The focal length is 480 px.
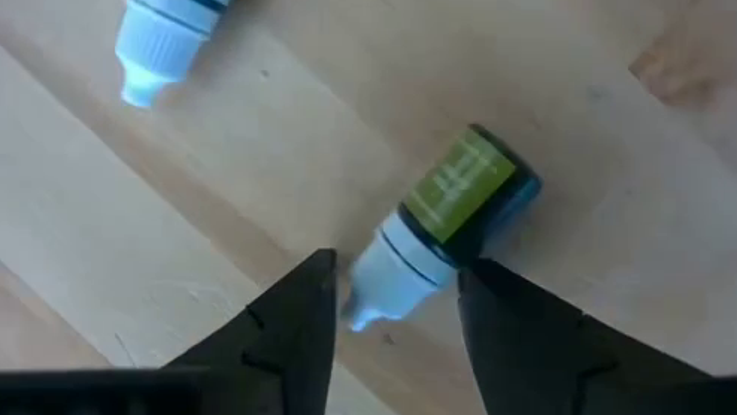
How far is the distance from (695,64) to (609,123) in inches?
0.86

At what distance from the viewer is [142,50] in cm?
10.0

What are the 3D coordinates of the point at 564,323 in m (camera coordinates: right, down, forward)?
(0.029, 0.017, 0.073)

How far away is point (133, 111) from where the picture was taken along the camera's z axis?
0.382 feet

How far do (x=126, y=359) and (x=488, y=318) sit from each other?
0.311ft

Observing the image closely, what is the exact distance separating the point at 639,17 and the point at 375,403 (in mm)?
109

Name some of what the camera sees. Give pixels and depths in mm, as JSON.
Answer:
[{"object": "green-labelled bottle", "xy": [457, 199], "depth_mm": 95}]

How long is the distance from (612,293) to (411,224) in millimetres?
53

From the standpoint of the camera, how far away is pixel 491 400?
0.294 feet

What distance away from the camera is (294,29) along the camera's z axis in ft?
0.364

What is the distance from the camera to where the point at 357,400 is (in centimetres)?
12.2

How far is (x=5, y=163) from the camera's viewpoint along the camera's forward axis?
0.397 ft

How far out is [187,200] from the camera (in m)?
0.118

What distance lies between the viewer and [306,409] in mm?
74

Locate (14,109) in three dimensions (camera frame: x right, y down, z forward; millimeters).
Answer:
(-90, -25, 119)
